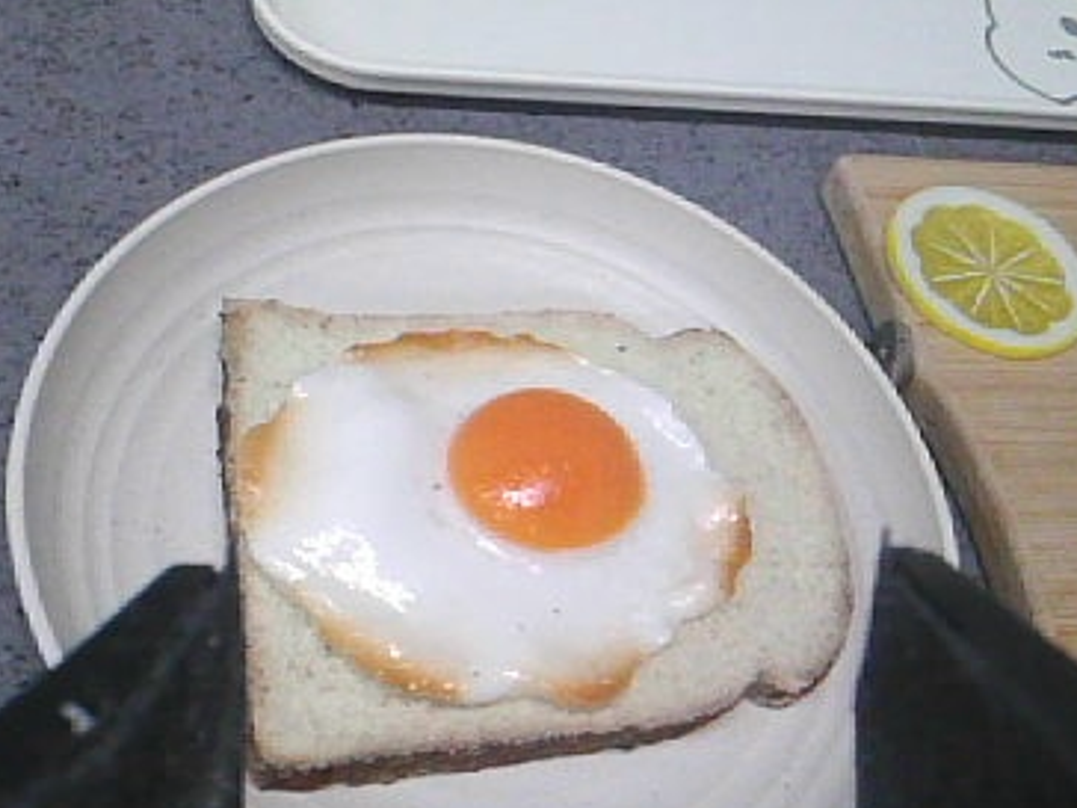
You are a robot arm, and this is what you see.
Input: What's the actual width across the sandwich?
A. 25.4 inches
B. 11.6 inches
C. 5.3 inches
Output: C. 5.3 inches
Input: how far apart the sandwich near x=519, y=510 and the round white plate near x=489, y=211
A. 3.9 inches
B. 2.4 inches
Output: A. 3.9 inches
